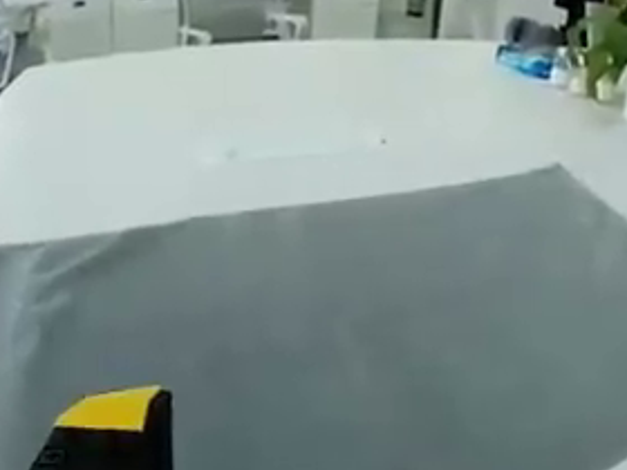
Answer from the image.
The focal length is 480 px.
Question: Depth comparison between the white table at column 305, row 97 and the grey towel at column 328, row 354: which is farther?
Answer: The white table.

Question: How long would a straight line from pixel column 307, row 164 to the white table at column 305, row 97 be? [inches]
Answer: 9.3 inches.

Question: the depth at pixel column 493, row 316? [inches]
Answer: 13.7 inches.

Question: Tell me how far it is between the grey towel at column 328, row 354 and pixel column 359, row 433. [inches]
Answer: 2.6 inches.

Question: Pixel column 596, row 356 vs pixel column 117, row 97, which is nearer the lens?
Answer: Pixel column 596, row 356.

Question: Say the depth of pixel column 363, row 383. [inches]
Answer: 12.0 inches.

